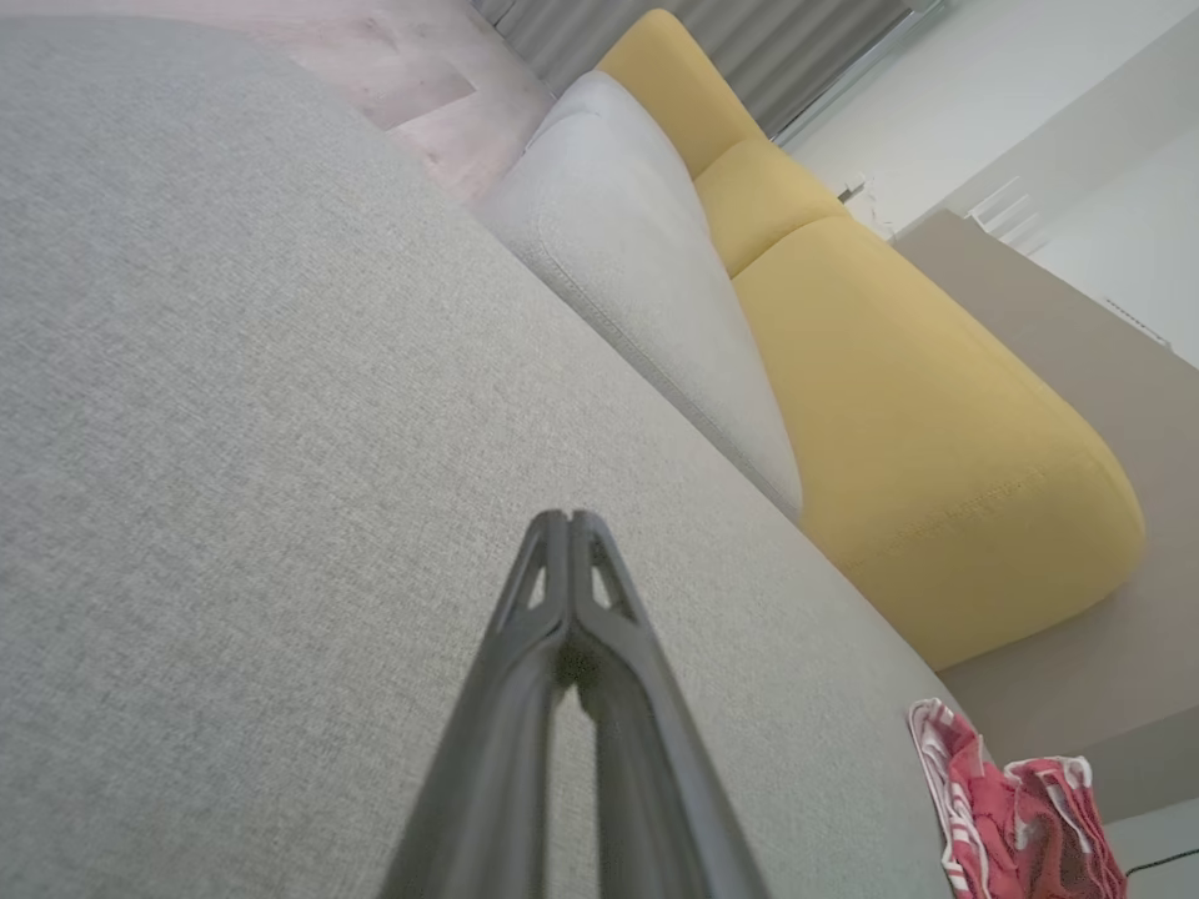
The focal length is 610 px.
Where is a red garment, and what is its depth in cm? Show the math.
Location: (1017, 813)
Edge pixels: (939, 819), (1091, 783)
Size in pixels = sqrt((1091 - 939)^2 + (819 - 783)^2) = 156 px
Actual size: about 10.4 cm
Depth = focal length * actual size / size in pixels = 610 * 10.4 / 156 = 40.7 cm
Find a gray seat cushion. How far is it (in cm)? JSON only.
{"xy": [190, 401], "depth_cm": 18.7}
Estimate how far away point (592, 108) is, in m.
1.64
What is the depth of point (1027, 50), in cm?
191.8
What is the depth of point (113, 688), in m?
0.14
